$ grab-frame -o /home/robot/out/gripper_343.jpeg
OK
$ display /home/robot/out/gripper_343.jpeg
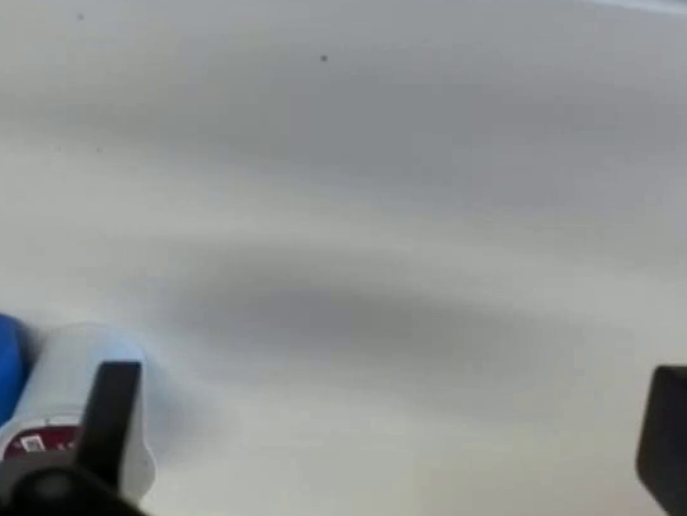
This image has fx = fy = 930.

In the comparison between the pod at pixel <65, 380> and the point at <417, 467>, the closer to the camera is the pod at pixel <65, 380>.
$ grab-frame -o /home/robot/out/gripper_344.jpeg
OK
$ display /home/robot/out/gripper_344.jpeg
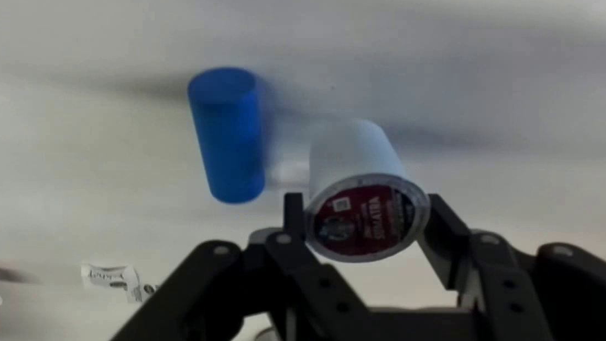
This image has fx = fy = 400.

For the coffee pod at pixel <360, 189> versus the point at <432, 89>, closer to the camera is the coffee pod at pixel <360, 189>.
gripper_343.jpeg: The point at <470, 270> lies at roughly 0.305 meters from the camera.
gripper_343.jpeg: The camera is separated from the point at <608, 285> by 0.311 meters.
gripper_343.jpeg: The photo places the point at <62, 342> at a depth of 0.305 meters.
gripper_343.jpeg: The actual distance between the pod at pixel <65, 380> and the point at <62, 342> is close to 0.020 meters.
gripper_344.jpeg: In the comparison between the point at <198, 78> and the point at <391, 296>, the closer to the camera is the point at <198, 78>.
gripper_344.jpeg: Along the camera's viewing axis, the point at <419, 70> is 0.196 meters out.
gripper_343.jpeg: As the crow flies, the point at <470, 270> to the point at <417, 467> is 0.095 meters.
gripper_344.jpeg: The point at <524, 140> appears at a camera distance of 0.229 meters.
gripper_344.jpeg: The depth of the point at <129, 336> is 0.083 meters.
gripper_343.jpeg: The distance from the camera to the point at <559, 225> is 0.296 meters.
